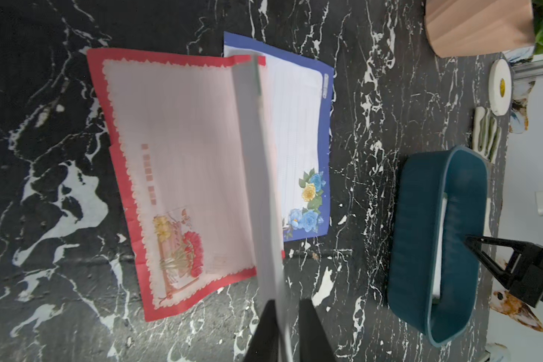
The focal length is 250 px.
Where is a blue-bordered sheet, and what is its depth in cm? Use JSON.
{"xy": [297, 127], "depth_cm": 23.8}
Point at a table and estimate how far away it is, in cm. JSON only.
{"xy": [56, 68], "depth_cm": 14.1}
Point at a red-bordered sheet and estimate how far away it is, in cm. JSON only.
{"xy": [172, 169], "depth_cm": 17.2}
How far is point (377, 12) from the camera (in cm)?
30.9
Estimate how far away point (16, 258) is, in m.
0.136
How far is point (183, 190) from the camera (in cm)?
17.6
